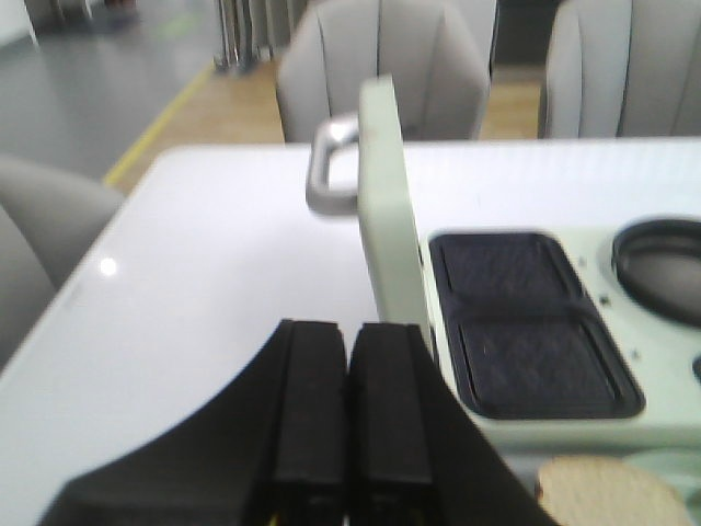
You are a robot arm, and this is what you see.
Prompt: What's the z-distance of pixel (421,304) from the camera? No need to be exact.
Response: 13in

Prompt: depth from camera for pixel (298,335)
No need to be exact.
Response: 4in

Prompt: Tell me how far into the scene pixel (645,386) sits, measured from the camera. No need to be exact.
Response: 16in

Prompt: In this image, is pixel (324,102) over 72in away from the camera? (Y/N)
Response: N

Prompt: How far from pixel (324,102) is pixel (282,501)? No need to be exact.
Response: 51in

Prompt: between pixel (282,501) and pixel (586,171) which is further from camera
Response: pixel (586,171)

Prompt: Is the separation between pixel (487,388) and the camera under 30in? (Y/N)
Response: Y

